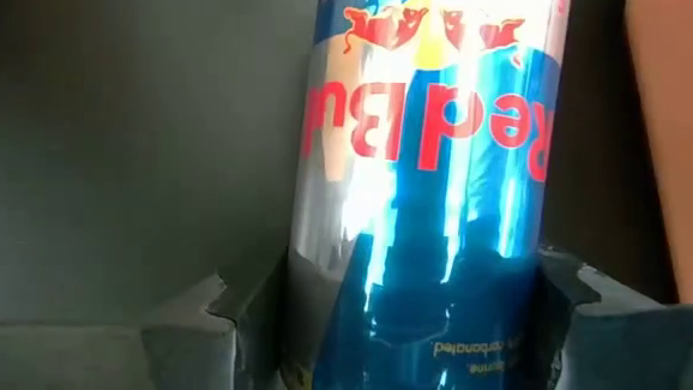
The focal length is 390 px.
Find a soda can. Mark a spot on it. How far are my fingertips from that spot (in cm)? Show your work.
Where the fingertips would meet: at (376, 242), depth ≈ 10.9 cm
Soda can: at (441, 28), depth ≈ 6.8 cm
Ahead = object depth − fingertip depth = 6.8 − 10.9 = -4.1 cm
Right of the fingertips ≈ 0.8 cm
Down from the fingertips ≈ -4.4 cm
Straight-line distance = √(ahead² + right² + down²) = √((-4.1)² + 0.8² + (-4.4)²) = 6.1 cm
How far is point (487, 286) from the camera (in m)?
0.07
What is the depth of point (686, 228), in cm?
16.7
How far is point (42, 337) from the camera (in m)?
0.04
